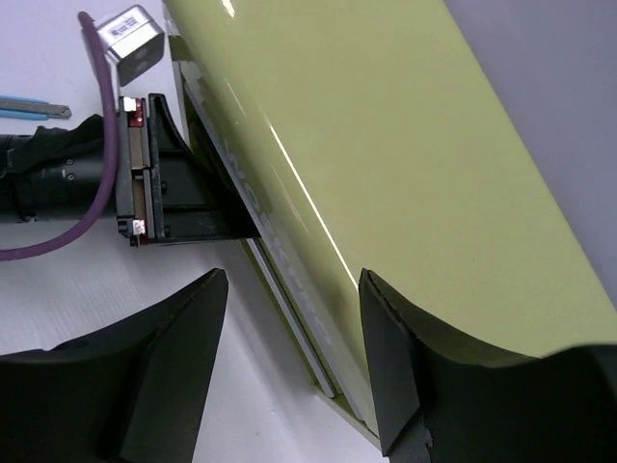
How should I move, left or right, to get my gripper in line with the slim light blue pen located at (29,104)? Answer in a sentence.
To bring the tool in line with the slim light blue pen located at (29,104), nudge it left.
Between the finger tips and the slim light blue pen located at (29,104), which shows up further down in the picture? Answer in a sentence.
The finger tips are further down in the picture.
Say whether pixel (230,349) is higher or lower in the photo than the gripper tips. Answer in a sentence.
In the photo, pixel (230,349) appears lower than the gripper tips.
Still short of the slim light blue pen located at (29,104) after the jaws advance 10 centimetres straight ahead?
yes
